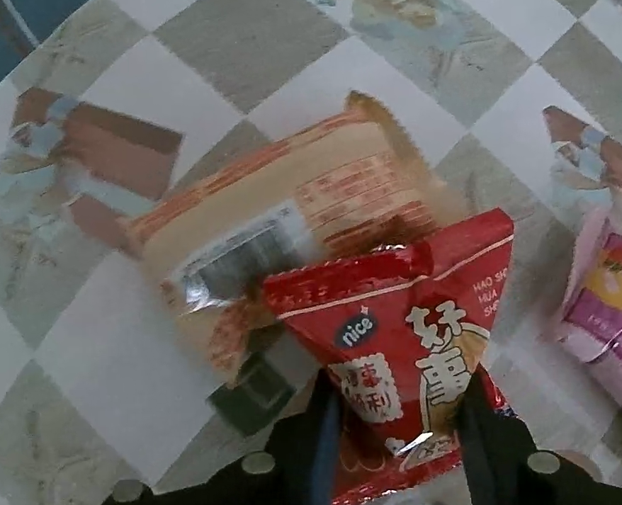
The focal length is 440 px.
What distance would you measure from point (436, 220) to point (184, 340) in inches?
3.62

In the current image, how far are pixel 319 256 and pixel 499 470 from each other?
70 millimetres

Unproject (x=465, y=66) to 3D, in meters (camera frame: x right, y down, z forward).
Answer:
(0.066, -0.085, 0.174)

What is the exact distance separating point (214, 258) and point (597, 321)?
12.5cm

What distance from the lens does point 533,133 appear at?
0.170m

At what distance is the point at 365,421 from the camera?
97 millimetres

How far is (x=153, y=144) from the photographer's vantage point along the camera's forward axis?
158 mm

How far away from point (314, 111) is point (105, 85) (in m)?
0.092

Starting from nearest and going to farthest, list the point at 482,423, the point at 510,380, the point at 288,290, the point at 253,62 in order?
the point at 482,423, the point at 288,290, the point at 510,380, the point at 253,62

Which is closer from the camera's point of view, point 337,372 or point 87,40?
point 337,372

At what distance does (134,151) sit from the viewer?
157 mm

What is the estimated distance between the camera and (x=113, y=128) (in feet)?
0.519

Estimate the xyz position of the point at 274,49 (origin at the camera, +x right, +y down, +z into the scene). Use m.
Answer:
(-0.018, -0.085, 0.169)

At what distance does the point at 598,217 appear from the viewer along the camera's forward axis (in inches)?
5.91

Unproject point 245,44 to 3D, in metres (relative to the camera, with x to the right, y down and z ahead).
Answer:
(-0.031, -0.087, 0.169)

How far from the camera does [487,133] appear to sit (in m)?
0.168

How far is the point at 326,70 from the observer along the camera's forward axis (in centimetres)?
16.9

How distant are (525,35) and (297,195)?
0.526ft

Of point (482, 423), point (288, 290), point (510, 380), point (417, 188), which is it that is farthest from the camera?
point (510, 380)

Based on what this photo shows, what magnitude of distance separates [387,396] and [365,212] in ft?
0.161

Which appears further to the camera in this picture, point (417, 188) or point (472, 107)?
point (472, 107)

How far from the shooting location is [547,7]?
0.190 metres

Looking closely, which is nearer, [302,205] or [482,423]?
[482,423]
